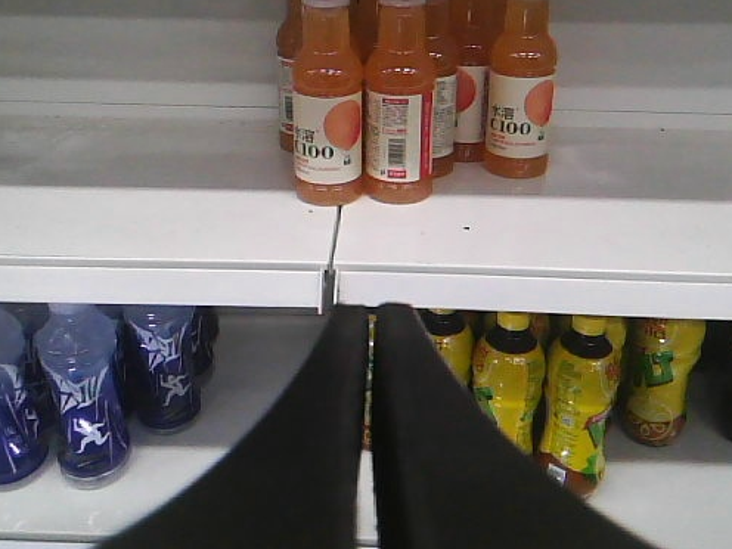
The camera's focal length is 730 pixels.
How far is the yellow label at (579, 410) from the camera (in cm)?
65.6
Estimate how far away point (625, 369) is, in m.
0.781
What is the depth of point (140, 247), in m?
0.592
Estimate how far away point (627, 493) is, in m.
0.735
